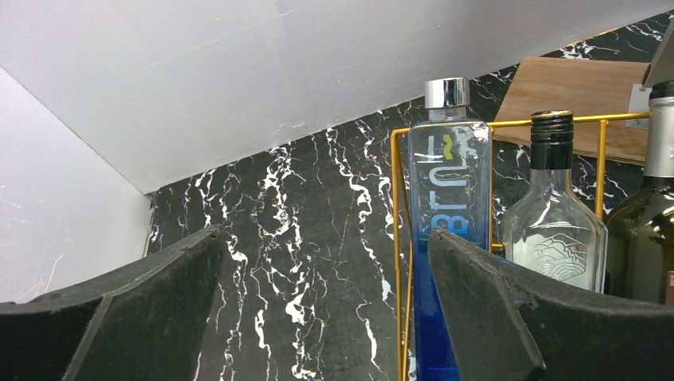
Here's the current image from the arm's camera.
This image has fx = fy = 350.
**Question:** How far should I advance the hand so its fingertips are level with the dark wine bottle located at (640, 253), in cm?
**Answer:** 4.5

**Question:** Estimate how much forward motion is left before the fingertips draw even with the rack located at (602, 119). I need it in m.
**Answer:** 0.140

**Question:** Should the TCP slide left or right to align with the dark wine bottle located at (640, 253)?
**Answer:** right

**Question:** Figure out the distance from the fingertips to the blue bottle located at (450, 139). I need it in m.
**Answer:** 0.162

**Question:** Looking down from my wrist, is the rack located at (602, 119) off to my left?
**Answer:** no

